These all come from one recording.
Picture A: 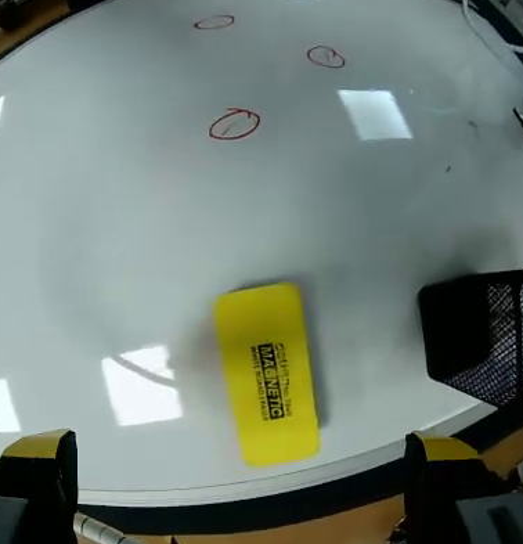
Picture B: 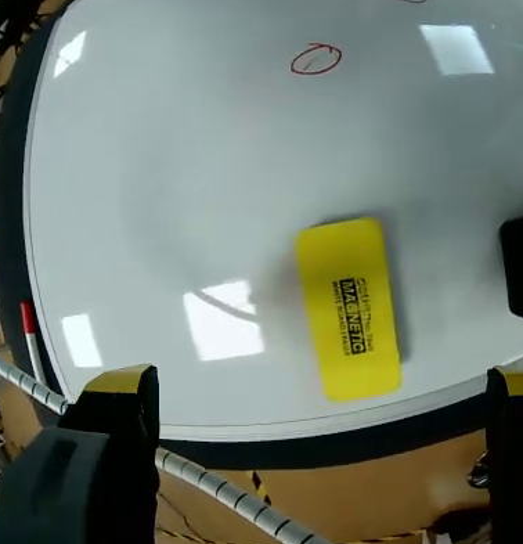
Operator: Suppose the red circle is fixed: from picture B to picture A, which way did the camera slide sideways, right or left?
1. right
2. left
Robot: 1. right
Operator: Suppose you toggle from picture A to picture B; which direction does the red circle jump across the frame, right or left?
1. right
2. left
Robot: 1. right
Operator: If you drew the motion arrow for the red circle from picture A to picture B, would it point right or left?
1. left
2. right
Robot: 2. right
